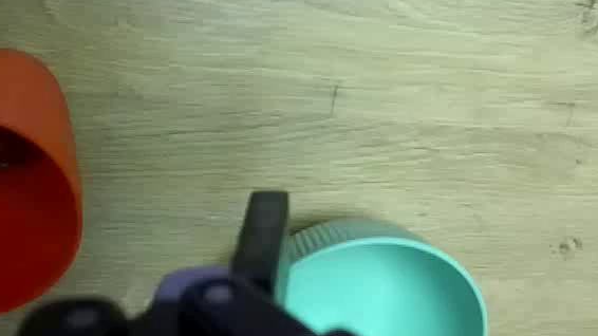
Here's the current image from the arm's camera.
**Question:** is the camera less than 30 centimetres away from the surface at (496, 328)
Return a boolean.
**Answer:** False

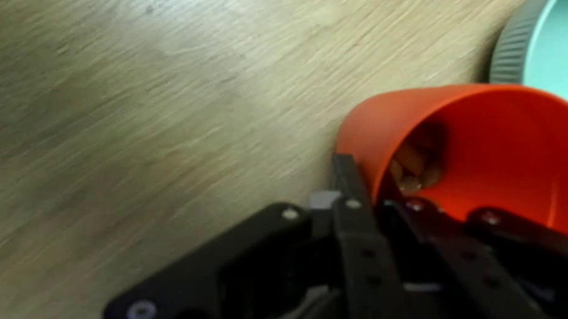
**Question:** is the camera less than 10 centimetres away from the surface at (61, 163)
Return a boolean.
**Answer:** False

